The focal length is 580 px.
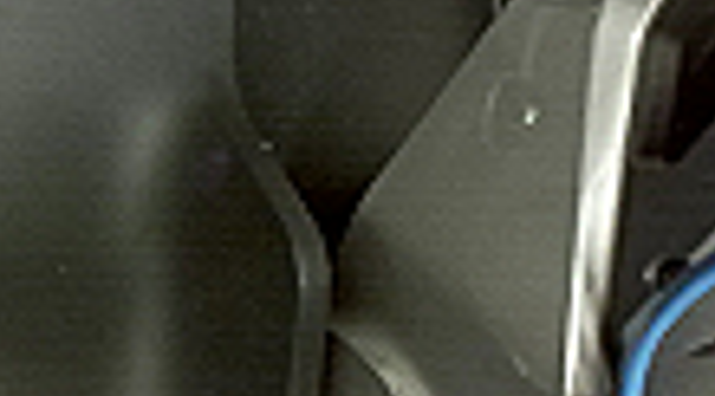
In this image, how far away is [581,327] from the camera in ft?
0.406

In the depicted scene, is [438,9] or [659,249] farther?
[438,9]

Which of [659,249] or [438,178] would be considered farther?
[438,178]

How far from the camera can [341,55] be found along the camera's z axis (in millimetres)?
250

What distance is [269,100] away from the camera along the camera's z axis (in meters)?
0.225

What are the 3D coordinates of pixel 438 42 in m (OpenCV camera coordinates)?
(0.038, -0.075, 0.292)

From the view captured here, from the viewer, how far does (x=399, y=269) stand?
151 millimetres

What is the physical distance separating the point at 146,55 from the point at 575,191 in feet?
0.383

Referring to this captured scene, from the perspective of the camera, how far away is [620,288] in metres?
0.127

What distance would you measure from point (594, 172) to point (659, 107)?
0.027 meters

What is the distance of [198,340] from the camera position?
0.514 feet

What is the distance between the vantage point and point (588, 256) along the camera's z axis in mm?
126

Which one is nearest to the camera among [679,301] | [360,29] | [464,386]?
[679,301]

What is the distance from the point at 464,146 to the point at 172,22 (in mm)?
90

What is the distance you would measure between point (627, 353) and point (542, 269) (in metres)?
0.023

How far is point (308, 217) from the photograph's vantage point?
0.155 m

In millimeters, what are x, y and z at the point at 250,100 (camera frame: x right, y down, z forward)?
(-41, -36, 219)
